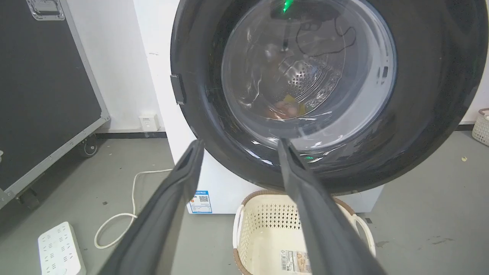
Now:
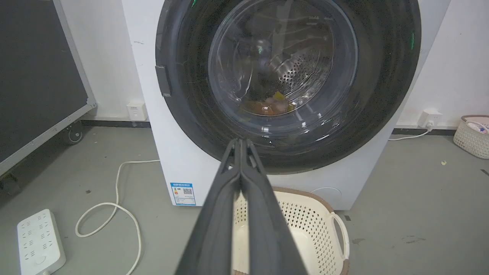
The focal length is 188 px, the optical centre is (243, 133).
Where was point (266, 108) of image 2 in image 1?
[278, 112]
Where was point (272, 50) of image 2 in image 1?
[280, 54]
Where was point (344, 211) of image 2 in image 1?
[364, 214]
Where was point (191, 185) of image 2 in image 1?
[207, 192]
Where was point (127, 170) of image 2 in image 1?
[142, 180]
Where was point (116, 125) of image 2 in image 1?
[129, 137]
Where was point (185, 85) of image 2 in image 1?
[200, 93]
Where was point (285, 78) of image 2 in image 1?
[295, 81]
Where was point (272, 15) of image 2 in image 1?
[282, 19]
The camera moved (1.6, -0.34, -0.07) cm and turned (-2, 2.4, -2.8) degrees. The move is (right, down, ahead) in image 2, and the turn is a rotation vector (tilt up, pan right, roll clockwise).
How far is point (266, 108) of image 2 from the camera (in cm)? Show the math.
Match in image 1: (278, 112)
Lens distortion: small
With the camera's turn undone = (278, 112) rotated by (2, -2.4, 2.8) degrees = (271, 107)
Disparity in x = 271 - 266 = 5 px, too small to triangulate
Depth ≈ 48.0 cm
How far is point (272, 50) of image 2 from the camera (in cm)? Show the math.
Match in image 1: (280, 54)
Lens distortion: small
With the camera's turn undone = (280, 54) rotated by (2, -2.4, 2.8) degrees = (276, 49)
Disparity in x = 276 - 272 = 4 px, too small to triangulate
Depth ≈ 41.0 cm
